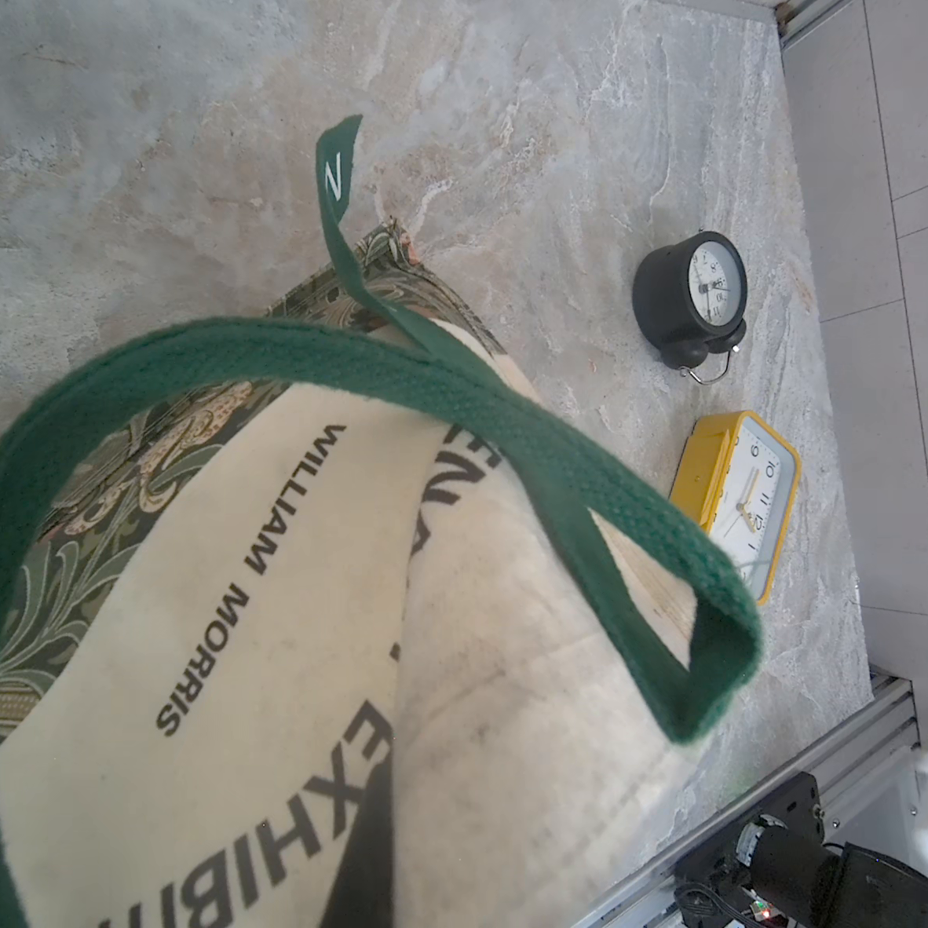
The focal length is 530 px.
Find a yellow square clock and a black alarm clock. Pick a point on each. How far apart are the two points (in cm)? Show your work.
Yellow square clock: pixel (741, 465), depth ≈ 47.8 cm
Black alarm clock: pixel (688, 278), depth ≈ 43.0 cm
Difference across the image ≈ 16.0 cm
Depth difference = 47.8 − 43.0 = 4.8 cm
Straight-line distance = √(difference across the image² + depth difference²) = √(16.0² + 4.8²) = 16.7 cm
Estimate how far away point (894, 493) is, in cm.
57.9
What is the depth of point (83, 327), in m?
0.285
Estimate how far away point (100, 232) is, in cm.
28.9
